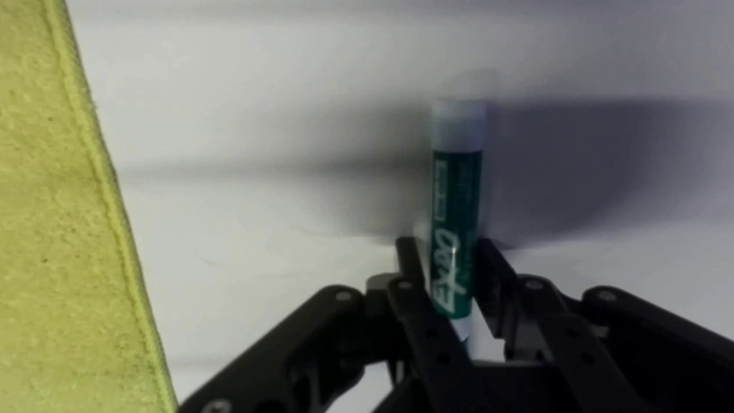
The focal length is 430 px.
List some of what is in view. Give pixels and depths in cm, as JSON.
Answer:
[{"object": "green Expo marker", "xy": [457, 194], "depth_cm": 15.4}, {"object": "yellow cloth", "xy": [58, 229], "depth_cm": 17.6}]

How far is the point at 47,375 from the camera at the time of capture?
0.665ft

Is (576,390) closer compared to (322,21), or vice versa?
(576,390)

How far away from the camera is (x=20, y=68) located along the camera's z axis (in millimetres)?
153

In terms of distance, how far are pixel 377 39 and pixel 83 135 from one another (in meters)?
0.12

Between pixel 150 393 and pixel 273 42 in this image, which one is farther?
pixel 150 393

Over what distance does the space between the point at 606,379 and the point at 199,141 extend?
0.15 meters

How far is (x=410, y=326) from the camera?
0.10m

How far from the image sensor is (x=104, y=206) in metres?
0.17

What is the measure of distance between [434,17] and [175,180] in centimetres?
11.5

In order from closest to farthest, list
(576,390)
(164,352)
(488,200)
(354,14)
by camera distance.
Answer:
(576,390) → (354,14) → (488,200) → (164,352)

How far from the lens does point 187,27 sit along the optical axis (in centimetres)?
14.8

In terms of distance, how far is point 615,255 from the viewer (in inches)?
6.99

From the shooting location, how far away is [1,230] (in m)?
0.18

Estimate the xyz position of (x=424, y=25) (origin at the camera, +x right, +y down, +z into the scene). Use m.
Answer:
(0.020, -0.062, 0.147)

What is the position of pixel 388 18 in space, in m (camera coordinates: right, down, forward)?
(0.007, -0.064, 0.146)

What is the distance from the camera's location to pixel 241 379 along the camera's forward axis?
0.289 feet

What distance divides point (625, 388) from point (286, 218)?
0.420ft
